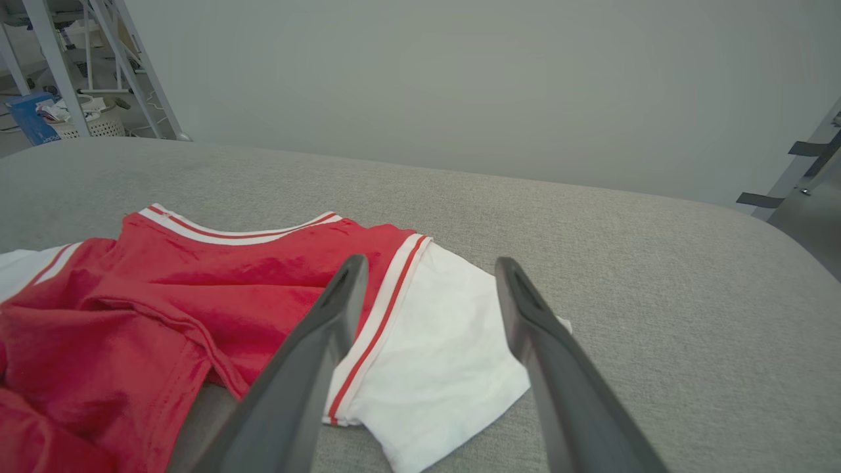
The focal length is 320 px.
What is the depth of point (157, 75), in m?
0.668
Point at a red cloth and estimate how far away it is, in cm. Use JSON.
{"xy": [165, 307], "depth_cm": 17.0}
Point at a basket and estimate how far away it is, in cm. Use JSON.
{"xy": [106, 125], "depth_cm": 119.1}
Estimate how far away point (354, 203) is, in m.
0.319
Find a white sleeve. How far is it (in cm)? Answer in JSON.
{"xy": [445, 380], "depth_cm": 17.9}
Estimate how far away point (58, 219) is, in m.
0.294
